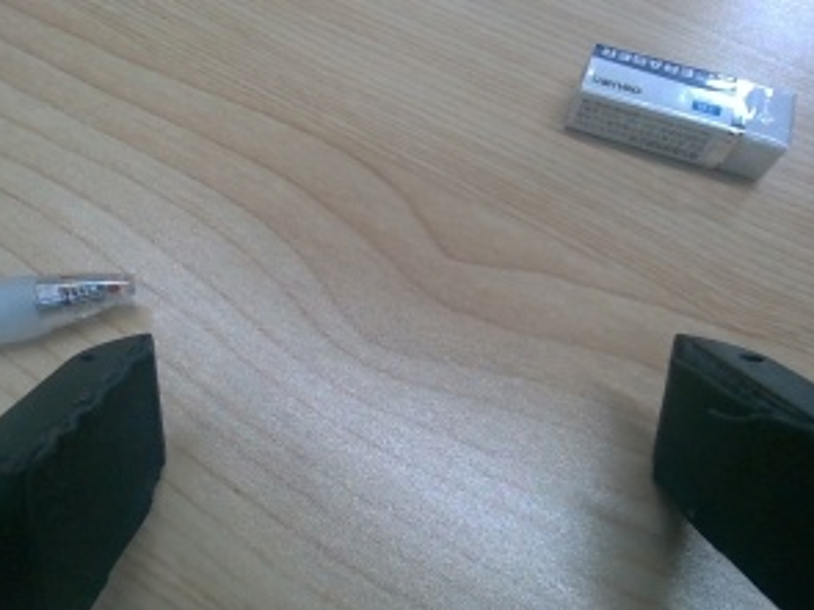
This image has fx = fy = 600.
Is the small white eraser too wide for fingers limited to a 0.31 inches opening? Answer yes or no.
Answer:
yes
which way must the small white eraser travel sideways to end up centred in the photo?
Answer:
left
